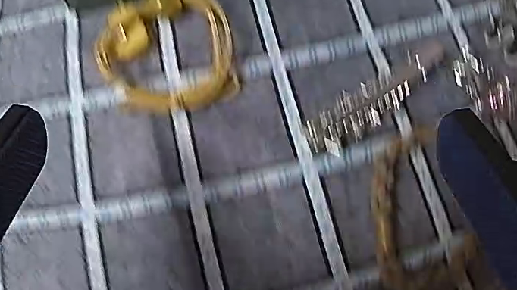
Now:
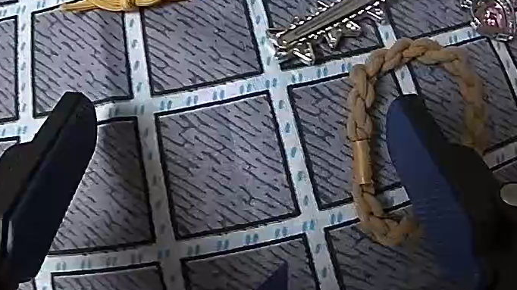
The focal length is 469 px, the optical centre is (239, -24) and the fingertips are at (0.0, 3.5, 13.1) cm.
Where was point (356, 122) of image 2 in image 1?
[378, 199]
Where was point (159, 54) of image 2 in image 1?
[205, 147]
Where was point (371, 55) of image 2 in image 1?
[389, 142]
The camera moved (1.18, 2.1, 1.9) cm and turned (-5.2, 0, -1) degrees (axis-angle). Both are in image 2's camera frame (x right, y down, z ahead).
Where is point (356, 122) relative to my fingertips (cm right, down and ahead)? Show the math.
In image 1: (378, 199)
Lens distortion: too large to triangulate
Depth: about 12.2 cm
Right of the camera: about 3.2 cm
Down from the camera: about 4.1 cm
Offset = (right, down, depth) - fingertips = (3.2, 4.1, 12.2) - (0.0, 3.5, 13.1) = (3.2, 0.6, -0.9) cm
Between the fingers? maybe
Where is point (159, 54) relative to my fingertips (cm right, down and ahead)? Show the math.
In image 1: (205, 147)
Lens distortion: too large to triangulate
Depth: about 14.0 cm
Right of the camera = (x - centre x) * depth / focal length = (159 - 239) * 14.0 / 469 = -2.4 cm
Down from the camera = (y - centre y) * depth / focal length = (54 - (-24)) * 14.0 / 469 = 2.3 cm
Offset = (right, down, depth) - fingertips = (-2.4, 2.3, 14.0) - (0.0, 3.5, 13.1) = (-2.4, -1.2, 0.9) cm
Between the fingers? maybe
